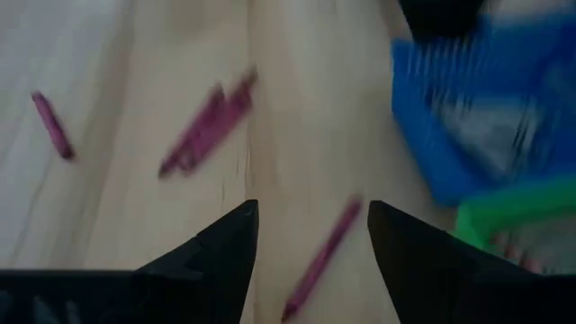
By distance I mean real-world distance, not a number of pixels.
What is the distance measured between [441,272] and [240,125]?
197 millimetres

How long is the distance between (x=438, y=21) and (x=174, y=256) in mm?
140

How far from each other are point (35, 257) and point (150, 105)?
0.450ft

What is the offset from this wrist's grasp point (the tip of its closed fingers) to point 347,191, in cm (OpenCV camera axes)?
(3.1, 0.0, 9.9)

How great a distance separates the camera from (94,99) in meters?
0.257

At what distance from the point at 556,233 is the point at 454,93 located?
12.1 centimetres

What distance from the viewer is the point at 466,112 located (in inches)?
8.73

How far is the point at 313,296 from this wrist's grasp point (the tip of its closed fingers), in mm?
92

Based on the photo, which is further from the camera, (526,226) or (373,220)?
(526,226)

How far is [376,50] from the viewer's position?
0.889 ft

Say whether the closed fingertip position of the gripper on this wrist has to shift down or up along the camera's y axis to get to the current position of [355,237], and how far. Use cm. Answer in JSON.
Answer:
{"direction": "down", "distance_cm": 2.9}

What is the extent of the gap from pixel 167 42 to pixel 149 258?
208 millimetres

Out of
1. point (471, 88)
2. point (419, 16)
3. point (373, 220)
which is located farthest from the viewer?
point (471, 88)

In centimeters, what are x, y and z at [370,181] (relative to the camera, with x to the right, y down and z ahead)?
(5.9, 1.2, 21.2)

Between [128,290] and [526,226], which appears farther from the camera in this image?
[526,226]

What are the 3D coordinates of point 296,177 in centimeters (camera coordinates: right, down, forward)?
(0.5, 1.0, 21.5)

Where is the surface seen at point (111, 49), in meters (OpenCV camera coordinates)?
(-0.177, -0.113, 0.285)

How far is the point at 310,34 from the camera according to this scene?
28.4 cm

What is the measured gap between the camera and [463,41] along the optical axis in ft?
0.475

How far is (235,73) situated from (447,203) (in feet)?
0.660

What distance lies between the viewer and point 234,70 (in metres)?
0.267

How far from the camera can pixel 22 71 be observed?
0.276 m

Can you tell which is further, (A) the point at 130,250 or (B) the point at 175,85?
(B) the point at 175,85

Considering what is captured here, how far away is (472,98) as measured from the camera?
0.233 meters

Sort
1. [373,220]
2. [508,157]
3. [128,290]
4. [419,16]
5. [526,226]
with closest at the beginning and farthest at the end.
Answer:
[128,290], [373,220], [419,16], [526,226], [508,157]

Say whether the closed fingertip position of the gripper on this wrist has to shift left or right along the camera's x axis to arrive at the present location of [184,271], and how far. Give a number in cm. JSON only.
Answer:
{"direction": "left", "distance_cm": 3.1}

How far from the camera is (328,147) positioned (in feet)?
0.742
